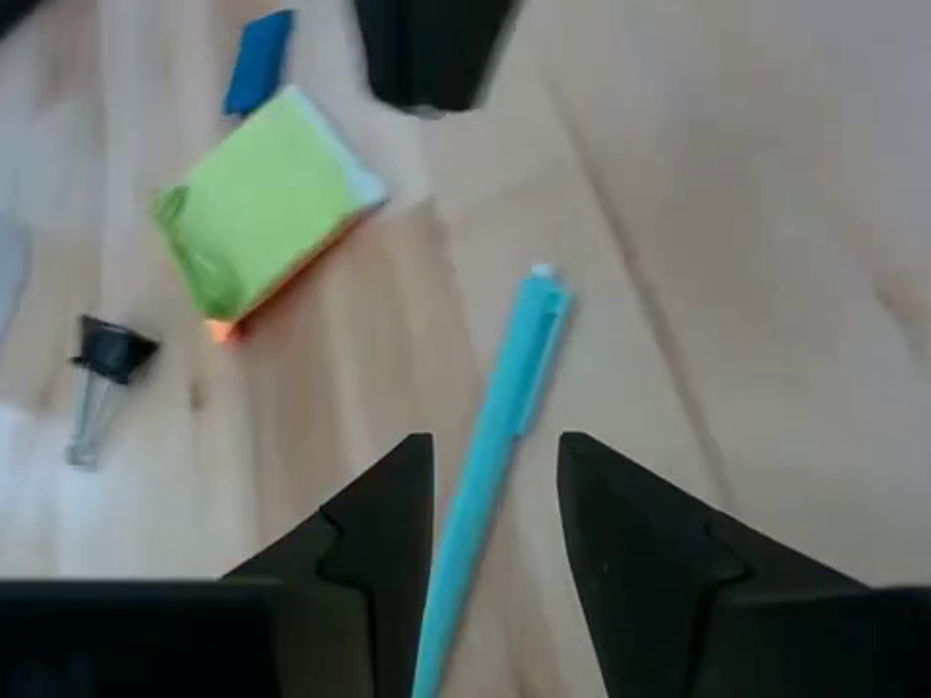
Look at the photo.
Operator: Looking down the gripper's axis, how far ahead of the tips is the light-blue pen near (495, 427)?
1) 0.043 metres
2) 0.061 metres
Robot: 1
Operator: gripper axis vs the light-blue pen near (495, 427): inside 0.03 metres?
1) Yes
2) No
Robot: 1
